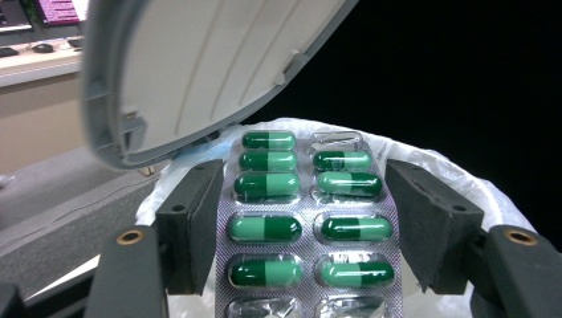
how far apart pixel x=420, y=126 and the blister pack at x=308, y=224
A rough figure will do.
I get 0.48 m.
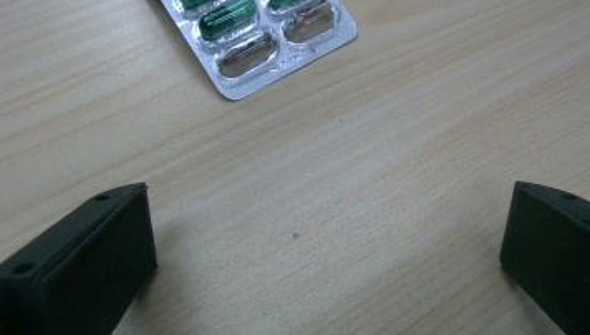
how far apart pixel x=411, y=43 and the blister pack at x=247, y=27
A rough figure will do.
I get 0.06 m.
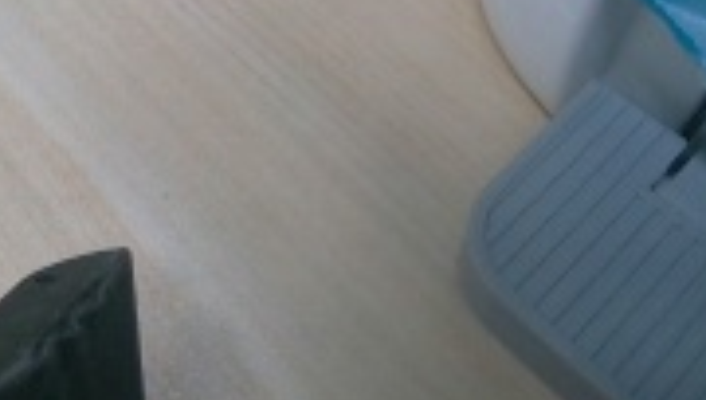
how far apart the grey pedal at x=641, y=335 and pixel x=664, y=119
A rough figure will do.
I get 0.04 m.
